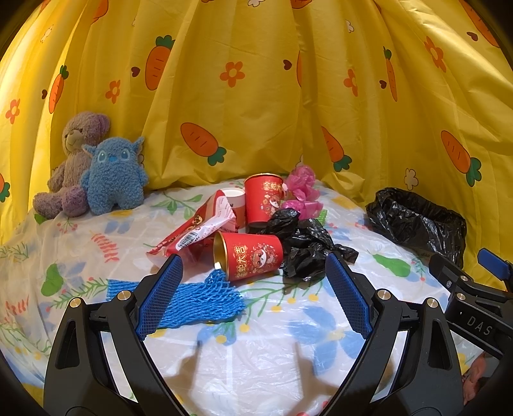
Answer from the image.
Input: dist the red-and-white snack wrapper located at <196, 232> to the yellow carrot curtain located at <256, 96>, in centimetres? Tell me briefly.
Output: 41.9cm
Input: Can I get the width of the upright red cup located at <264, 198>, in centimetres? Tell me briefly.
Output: Somewhere near 6.8cm.
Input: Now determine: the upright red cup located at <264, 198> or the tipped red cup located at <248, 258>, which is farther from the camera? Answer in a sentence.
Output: The more distant is the upright red cup.
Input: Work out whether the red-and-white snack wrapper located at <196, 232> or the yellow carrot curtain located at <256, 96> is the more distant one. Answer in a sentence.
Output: The yellow carrot curtain is the farther one.
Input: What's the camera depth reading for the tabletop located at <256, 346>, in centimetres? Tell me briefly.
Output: Estimated at 16.2cm.
